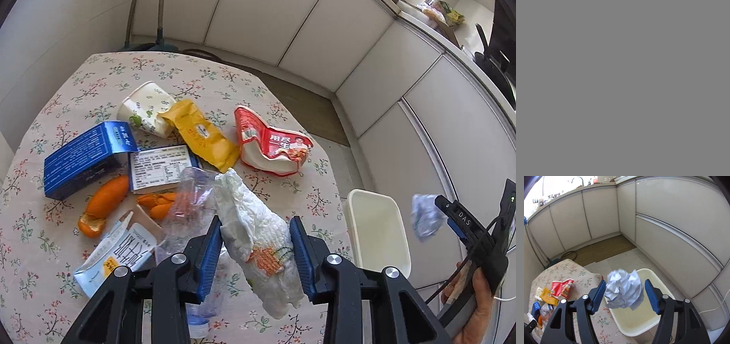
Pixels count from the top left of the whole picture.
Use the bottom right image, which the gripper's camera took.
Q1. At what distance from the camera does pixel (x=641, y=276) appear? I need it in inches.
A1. 14 inches

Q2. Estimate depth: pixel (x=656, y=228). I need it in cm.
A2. 48 centimeters

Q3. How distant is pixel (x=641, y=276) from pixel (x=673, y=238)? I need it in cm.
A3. 29 centimeters

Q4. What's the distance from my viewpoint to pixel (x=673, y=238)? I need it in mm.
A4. 391 millimeters

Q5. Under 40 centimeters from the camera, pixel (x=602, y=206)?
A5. no

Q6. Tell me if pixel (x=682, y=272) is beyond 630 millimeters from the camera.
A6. no

